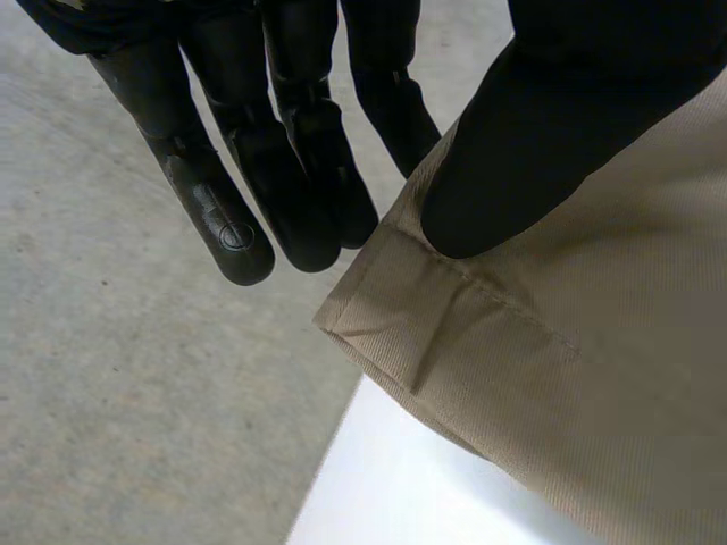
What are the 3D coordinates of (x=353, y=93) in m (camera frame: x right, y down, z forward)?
(-0.015, -0.256, 0.622)

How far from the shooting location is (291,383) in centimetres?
54.6

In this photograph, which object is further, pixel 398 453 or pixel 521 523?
pixel 398 453

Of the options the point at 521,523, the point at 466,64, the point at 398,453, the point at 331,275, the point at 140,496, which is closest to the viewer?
the point at 521,523

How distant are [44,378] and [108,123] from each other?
0.29 m

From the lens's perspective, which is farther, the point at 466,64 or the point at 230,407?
the point at 466,64

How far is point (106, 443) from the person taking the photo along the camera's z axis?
46.9cm

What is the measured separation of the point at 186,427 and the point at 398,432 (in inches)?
9.74

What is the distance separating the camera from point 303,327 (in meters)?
0.56

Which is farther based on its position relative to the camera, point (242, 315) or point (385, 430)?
point (242, 315)

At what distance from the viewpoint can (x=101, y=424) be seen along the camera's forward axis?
1.541ft

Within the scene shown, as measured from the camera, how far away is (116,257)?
0.49m

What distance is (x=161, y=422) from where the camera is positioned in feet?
1.61

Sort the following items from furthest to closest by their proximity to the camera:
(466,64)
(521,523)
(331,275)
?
(466,64) > (331,275) > (521,523)

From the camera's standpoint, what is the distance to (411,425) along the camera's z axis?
1.305 ft

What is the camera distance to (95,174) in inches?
19.52

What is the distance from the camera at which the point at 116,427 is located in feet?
1.56

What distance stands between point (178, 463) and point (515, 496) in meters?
0.39

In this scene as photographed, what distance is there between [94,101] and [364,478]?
506 mm

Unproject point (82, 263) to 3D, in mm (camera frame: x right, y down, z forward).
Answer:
(-307, -13, 481)

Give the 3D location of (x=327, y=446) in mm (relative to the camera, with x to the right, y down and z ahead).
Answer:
(-46, 211, 551)

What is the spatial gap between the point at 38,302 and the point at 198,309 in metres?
0.16

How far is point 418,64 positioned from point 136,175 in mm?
428
